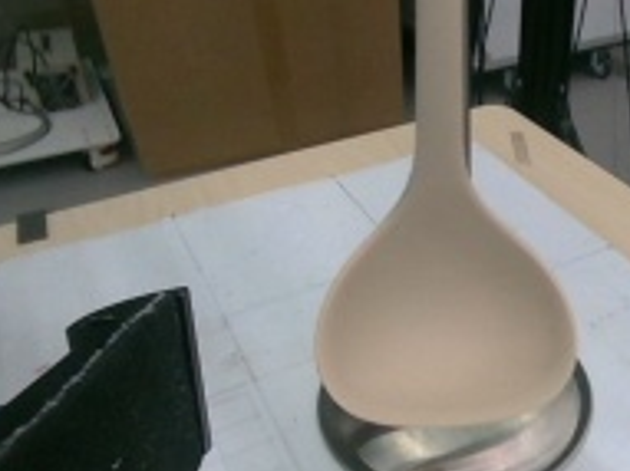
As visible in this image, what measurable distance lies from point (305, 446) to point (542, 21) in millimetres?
1169

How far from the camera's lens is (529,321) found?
0.236m

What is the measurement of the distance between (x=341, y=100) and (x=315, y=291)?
1.653 m

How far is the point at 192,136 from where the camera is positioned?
2.005 meters

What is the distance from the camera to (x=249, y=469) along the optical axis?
0.362 m

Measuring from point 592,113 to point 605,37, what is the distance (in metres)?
0.300

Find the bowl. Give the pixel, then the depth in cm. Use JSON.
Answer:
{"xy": [466, 462], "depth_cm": 34.1}

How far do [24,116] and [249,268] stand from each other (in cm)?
184.9

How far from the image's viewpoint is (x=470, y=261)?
0.788 ft

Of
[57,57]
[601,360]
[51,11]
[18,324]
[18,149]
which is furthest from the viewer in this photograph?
[51,11]

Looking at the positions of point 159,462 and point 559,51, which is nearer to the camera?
point 159,462

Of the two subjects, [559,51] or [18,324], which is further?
[559,51]

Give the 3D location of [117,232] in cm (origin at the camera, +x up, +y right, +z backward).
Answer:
(0.1, -14.6, -59.5)

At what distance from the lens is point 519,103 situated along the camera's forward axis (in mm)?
1440

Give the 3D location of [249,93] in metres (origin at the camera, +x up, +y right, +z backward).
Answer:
(0.368, -0.158, -1.984)

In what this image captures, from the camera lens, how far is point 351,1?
1.931 meters

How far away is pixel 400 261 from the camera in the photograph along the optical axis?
24.6 centimetres

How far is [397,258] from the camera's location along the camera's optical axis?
0.246 m
